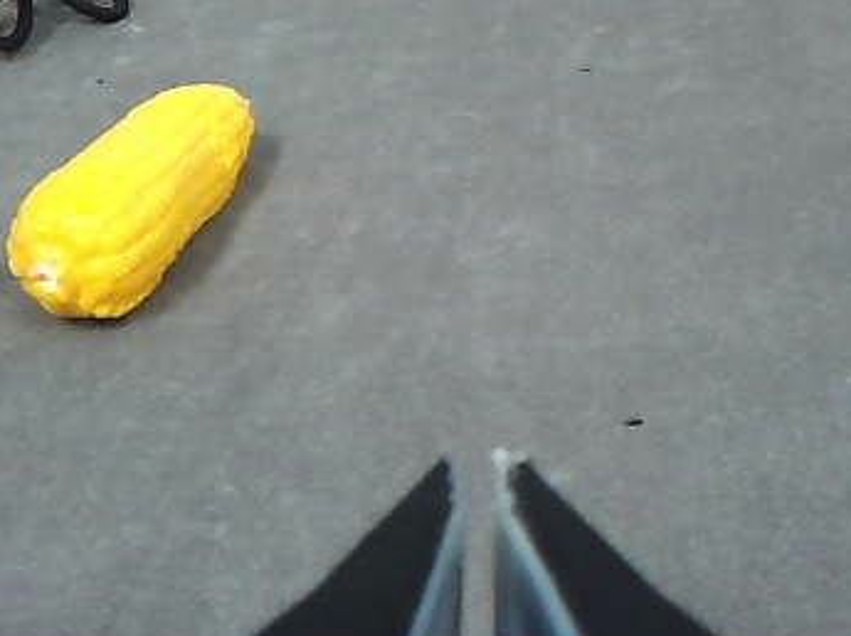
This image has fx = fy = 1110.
Relative to the camera, the yellow fruit at (107, 223) sits at a depth of 34cm.
To fit around the yellow fruit at (107, 223), the fingers should spread 5cm.
